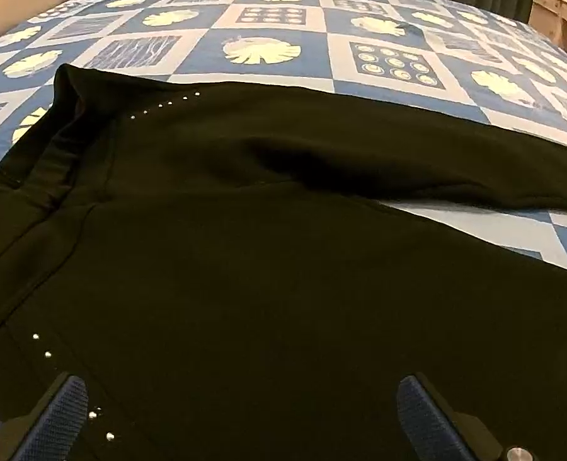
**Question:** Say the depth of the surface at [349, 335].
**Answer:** around 8.8 inches

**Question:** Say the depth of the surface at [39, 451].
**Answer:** around 2.6 inches

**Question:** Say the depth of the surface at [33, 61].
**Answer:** around 23.6 inches

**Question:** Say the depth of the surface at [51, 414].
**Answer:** around 2.9 inches

